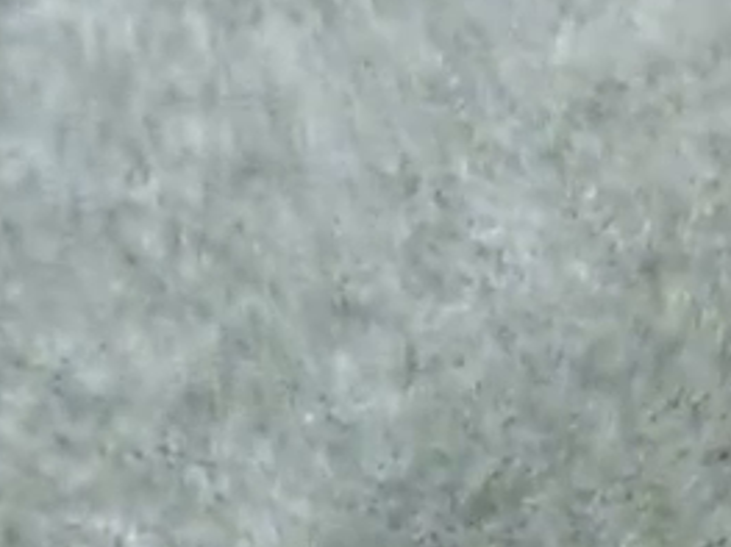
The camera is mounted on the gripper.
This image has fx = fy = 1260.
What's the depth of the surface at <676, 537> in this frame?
Roughly 0.156 meters.
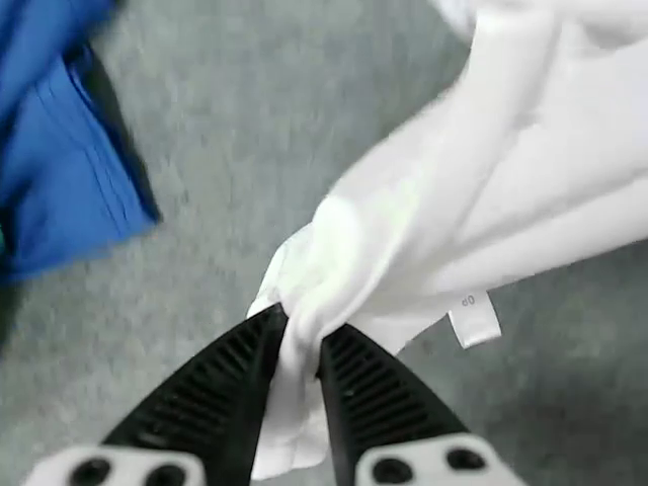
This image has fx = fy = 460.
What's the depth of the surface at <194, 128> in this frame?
Roughly 0.219 meters.
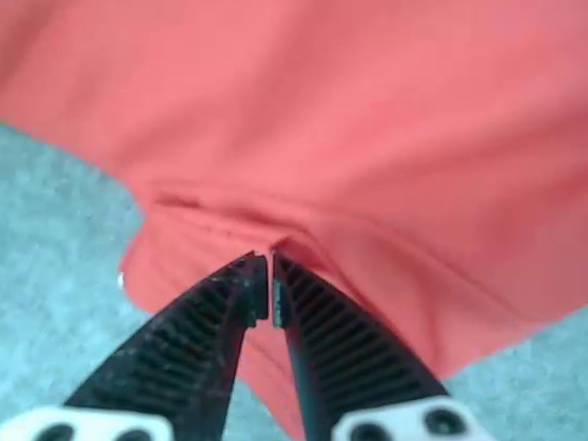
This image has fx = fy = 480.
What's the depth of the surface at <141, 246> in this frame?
Roughly 0.162 meters.
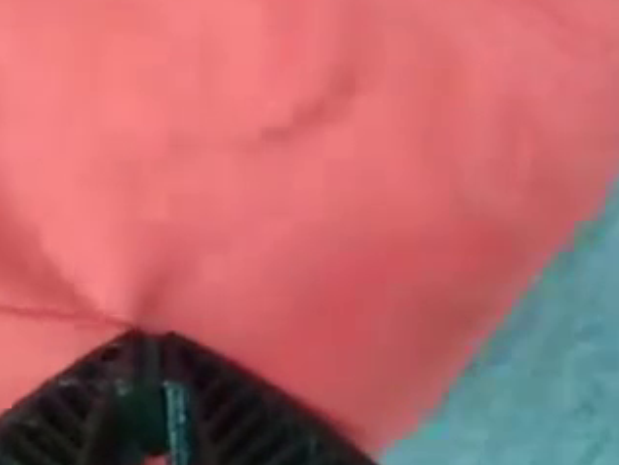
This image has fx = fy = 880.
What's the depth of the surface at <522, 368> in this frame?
Roughly 0.124 meters.
